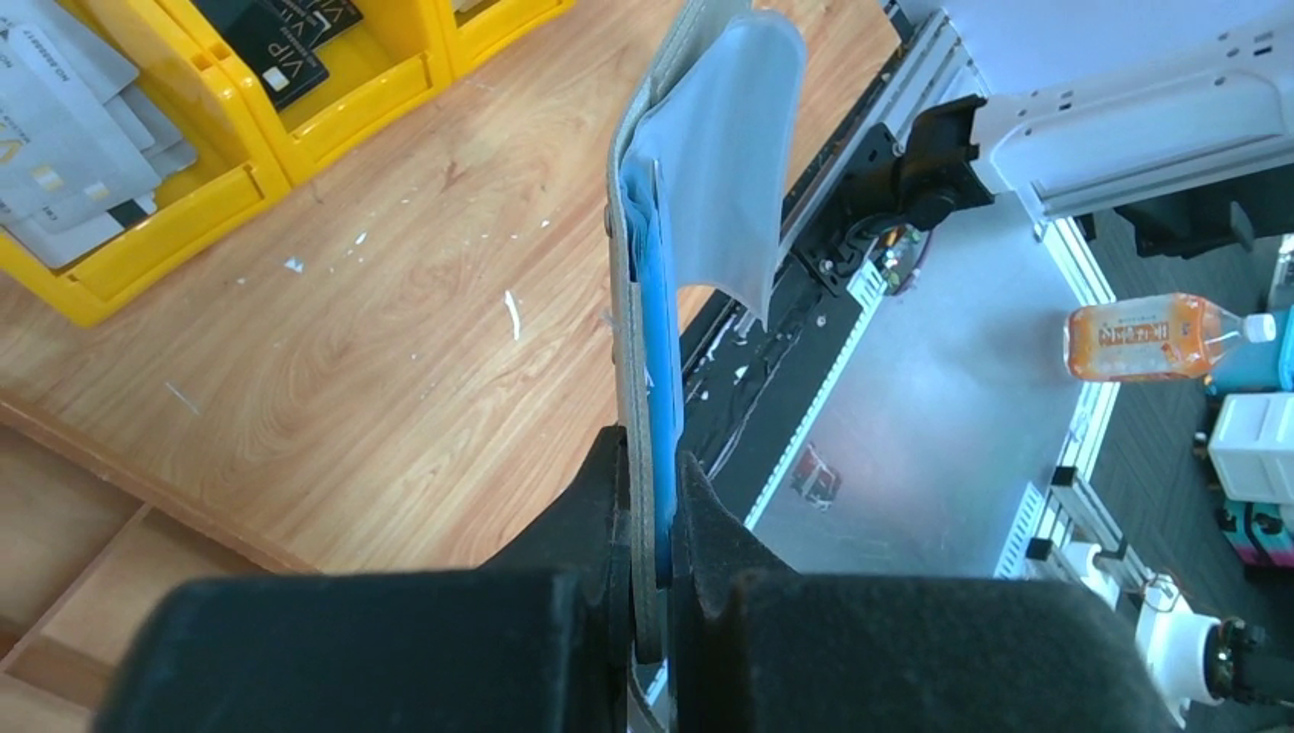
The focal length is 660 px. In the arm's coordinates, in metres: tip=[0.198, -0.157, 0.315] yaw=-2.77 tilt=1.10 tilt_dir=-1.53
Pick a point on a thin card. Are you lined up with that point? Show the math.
Thin card: at (78, 197)
Spot straight below the gripper: (397, 454)
Gap right in the picture ~ -0.161 m
Gap up in the picture ~ 0.119 m
Picture right, in the arm's axes = (cos(yaw), sin(yaw)) = (cos(-2.77), sin(-2.77)) = (-0.932, -0.363)
Picture up, in the arm's axes = (-sin(yaw), cos(yaw)) = (0.363, -0.932)
Move = gap right * picture right + gap up * picture up = -0.161 * (-0.932, -0.363) + 0.119 * (0.363, -0.932) = (0.193, -0.052) m
Target = tip + move = (0.198, -0.157) + (0.193, -0.052) = (0.391, -0.209) m
Length of the move = sqrt(0.193**2 + (-0.052)**2) = 0.200 m
Lined up (within 0.02 m)? 0.200 >= 0.02, so no
